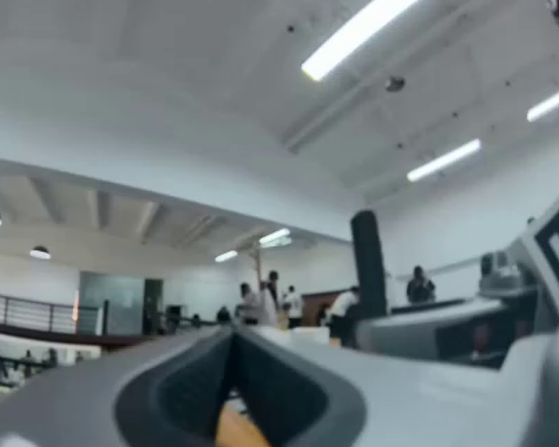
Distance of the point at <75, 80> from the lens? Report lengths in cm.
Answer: That's 115.9 centimeters.
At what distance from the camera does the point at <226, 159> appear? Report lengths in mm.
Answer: The depth is 2193 millimeters.
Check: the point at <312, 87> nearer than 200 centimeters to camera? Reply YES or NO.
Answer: NO
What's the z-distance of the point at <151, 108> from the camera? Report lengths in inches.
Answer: Around 67.3 inches.
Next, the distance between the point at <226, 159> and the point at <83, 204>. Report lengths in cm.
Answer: About 448.7 centimeters apart.
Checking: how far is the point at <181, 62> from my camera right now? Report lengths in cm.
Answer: Around 182.6 centimeters.
